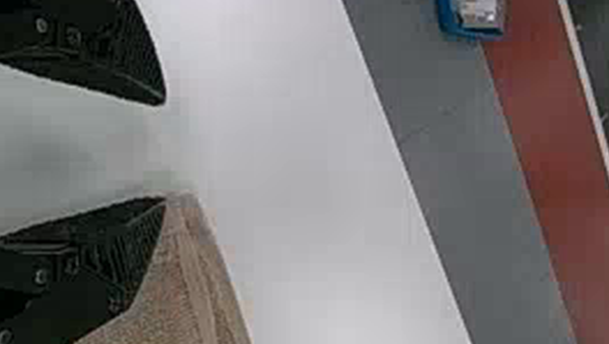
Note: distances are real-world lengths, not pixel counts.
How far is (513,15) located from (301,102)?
2127mm

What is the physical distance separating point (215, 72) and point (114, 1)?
10.7cm

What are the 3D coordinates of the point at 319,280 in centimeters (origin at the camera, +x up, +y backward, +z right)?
(-6.2, -29.2, 0.9)

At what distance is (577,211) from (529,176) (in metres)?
0.46

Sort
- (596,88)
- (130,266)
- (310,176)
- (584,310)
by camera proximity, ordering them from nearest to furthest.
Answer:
(130,266)
(310,176)
(584,310)
(596,88)

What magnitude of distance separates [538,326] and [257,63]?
2062 mm

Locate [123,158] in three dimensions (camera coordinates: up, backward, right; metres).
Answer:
(0.007, -0.230, -0.081)

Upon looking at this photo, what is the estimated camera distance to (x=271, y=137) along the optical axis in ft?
0.92

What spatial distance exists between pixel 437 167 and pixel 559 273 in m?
0.92

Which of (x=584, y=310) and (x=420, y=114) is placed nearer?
(x=420, y=114)

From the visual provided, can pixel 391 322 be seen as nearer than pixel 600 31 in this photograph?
Yes

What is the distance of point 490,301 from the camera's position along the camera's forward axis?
1775mm

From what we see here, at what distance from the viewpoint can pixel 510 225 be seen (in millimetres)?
1914

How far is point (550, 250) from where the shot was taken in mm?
2083

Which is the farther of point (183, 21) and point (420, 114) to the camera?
point (420, 114)

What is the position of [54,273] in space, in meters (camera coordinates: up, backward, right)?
(-0.026, -0.133, -0.064)

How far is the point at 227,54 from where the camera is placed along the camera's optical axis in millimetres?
266

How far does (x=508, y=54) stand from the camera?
203.5cm

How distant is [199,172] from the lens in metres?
0.25

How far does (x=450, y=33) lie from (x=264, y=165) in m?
1.64

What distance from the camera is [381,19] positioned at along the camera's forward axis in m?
1.56

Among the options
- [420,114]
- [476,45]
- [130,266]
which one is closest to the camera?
[130,266]

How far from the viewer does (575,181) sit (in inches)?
91.07
